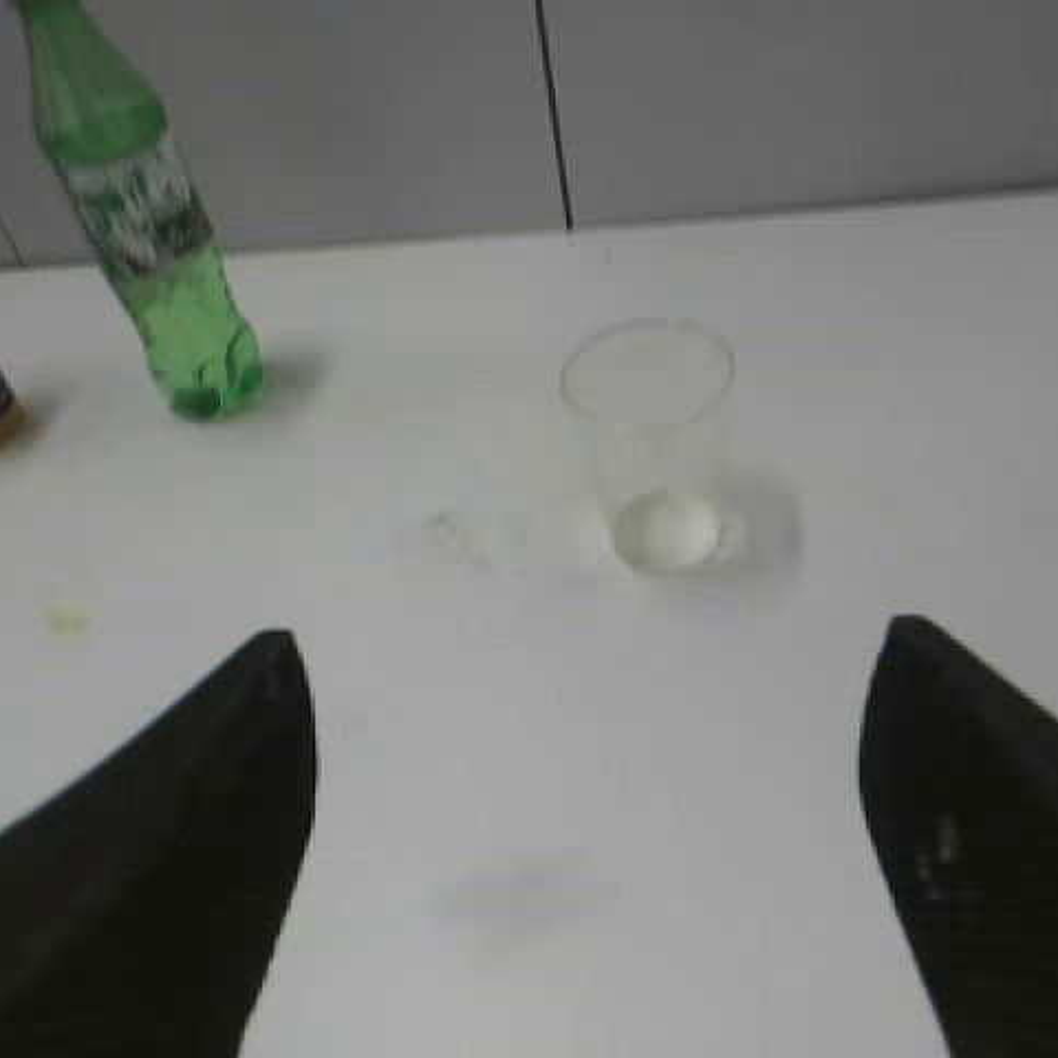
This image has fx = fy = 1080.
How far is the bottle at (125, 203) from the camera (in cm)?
51.7
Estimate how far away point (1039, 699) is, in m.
0.419
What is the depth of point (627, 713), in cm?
43.6
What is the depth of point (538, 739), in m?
0.432
